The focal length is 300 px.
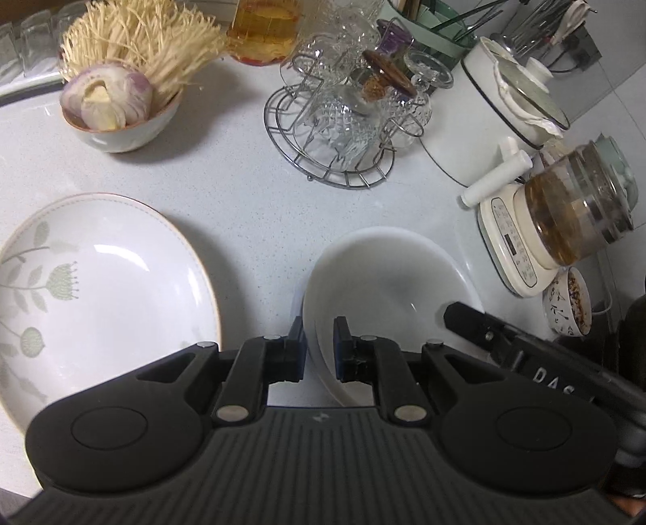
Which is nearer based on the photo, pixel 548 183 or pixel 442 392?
pixel 442 392

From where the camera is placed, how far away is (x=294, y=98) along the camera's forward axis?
1.109ft

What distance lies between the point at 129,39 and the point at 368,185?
0.290 meters

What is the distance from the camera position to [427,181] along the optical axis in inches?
15.24

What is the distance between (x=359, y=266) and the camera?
0.604 ft

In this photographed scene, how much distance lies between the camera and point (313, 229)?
28.9 cm

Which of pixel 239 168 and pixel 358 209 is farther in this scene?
pixel 358 209

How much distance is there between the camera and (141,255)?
198 millimetres

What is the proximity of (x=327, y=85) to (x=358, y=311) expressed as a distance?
19.8cm

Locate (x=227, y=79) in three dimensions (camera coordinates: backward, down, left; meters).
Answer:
(-0.319, -0.216, 0.118)

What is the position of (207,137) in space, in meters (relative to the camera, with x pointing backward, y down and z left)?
(-0.279, -0.119, 0.118)

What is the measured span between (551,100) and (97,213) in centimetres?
51.7

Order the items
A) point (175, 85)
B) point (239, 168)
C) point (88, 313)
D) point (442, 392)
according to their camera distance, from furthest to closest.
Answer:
1. point (239, 168)
2. point (175, 85)
3. point (88, 313)
4. point (442, 392)

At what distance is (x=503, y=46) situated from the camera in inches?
13.68

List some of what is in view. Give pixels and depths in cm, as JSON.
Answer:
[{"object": "white pot", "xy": [505, 101], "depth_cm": 28.0}, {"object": "large white bowl", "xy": [388, 283], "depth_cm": 19.7}, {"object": "floral plate", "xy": [93, 291], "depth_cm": 18.1}, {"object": "small patterned cup", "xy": [569, 303], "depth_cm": 34.5}]

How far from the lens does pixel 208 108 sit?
292 mm

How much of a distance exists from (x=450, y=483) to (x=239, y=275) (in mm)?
227

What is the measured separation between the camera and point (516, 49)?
13.66 inches
